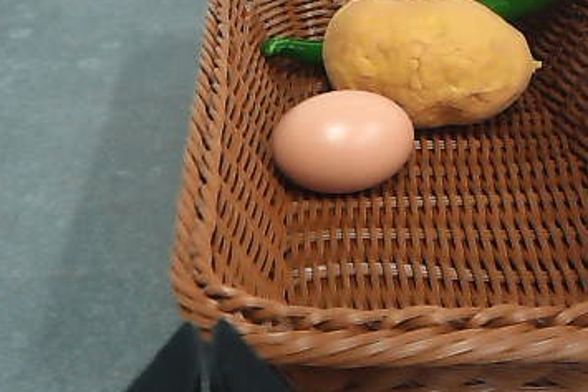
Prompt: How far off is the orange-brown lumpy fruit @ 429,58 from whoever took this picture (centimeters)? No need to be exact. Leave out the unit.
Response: 33

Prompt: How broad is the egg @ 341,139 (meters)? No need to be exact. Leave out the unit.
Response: 0.06

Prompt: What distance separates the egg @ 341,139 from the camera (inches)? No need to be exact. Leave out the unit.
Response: 12

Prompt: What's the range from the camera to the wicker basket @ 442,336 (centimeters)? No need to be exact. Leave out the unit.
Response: 19

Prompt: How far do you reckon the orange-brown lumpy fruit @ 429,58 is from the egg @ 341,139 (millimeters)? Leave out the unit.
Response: 59

